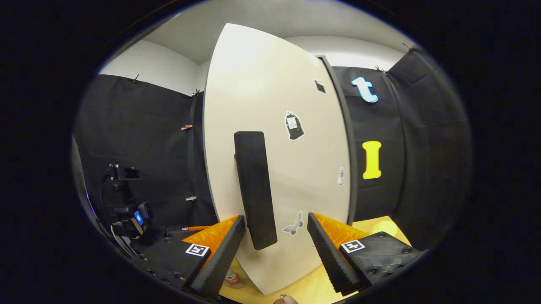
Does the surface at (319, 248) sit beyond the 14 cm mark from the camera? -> no
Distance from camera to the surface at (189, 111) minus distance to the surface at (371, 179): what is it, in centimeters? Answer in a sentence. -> The surface at (189, 111) is farther by 35.6 cm.
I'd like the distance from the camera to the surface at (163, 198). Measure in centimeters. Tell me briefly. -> Approximately 78.5 cm.
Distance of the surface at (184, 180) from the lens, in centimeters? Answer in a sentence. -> It's roughly 99.4 cm from the lens.
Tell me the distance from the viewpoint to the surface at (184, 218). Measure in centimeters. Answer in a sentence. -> It's 89.1 cm away.
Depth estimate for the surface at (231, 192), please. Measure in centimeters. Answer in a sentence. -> I'd say 12.6 cm.
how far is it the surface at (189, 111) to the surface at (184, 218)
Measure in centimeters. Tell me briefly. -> Around 114.0 cm, point to point.
